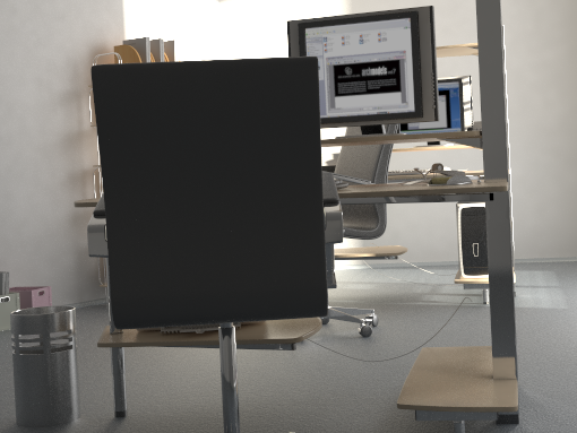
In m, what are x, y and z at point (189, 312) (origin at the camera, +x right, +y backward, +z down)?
(-0.22, -2.30, 0.22)

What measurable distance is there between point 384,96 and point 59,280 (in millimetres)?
3561

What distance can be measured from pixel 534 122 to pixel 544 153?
0.80 feet

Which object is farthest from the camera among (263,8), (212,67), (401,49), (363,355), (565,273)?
(263,8)

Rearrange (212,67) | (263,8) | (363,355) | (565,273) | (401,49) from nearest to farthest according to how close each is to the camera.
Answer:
1. (212,67)
2. (401,49)
3. (363,355)
4. (565,273)
5. (263,8)

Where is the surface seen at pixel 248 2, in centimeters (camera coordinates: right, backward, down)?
(-31, -788, -168)

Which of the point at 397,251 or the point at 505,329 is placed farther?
the point at 397,251

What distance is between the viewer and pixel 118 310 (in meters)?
2.29

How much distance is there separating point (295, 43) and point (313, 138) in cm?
126

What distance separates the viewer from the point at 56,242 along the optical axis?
629 cm

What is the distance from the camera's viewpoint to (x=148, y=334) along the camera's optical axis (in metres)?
3.36

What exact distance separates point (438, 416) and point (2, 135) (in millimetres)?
3975

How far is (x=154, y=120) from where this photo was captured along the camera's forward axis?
2.20 m

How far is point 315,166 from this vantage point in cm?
225

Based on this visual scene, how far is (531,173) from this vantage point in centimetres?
747

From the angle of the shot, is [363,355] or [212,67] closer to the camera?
[212,67]

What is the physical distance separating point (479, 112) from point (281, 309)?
5.52 metres

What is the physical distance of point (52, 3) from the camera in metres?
6.27

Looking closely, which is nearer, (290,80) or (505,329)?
(290,80)

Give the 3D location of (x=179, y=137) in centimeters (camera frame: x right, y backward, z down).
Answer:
(-24, -222, -17)

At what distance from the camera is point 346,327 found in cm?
500

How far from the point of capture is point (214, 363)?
168 inches

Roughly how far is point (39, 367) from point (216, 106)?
152 cm
